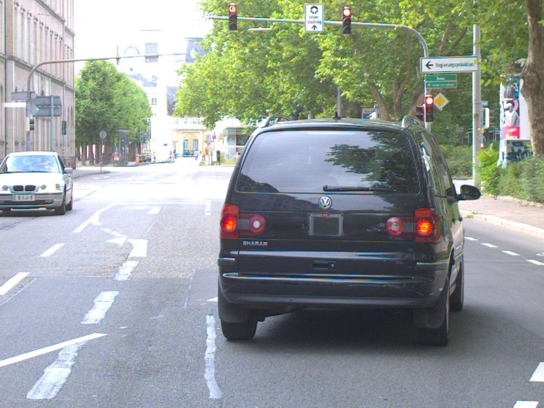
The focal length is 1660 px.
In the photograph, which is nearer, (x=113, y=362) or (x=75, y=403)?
(x=75, y=403)

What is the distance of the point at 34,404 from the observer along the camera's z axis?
9.89 meters

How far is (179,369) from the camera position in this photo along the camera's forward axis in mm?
11480

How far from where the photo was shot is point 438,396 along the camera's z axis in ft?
33.6

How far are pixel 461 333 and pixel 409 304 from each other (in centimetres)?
98

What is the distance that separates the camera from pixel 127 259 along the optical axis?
863 inches

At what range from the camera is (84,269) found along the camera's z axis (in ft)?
66.0

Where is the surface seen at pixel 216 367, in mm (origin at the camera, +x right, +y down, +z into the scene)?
(-385, 1126, 11597)

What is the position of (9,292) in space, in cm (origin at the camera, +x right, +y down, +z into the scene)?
(-272, 91, 1724)

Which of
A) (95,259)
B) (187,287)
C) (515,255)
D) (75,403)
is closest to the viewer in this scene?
(75,403)

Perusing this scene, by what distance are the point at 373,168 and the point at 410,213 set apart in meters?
0.41

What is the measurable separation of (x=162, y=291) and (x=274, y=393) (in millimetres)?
7183

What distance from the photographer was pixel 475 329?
14246 mm

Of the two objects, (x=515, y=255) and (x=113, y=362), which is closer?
(x=113, y=362)

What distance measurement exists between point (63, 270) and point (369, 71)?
59.1 meters

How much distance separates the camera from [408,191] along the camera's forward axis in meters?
11.8

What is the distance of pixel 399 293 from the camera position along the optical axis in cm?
1175

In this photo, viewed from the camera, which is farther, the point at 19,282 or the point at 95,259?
the point at 95,259

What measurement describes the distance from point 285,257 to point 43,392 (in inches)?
93.6

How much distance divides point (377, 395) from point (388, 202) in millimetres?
1926

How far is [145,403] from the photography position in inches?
391

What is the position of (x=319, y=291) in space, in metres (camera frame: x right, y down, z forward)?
(0.34, 0.62, 11.85)

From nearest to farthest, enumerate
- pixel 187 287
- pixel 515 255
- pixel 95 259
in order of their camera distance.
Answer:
pixel 187 287 < pixel 95 259 < pixel 515 255
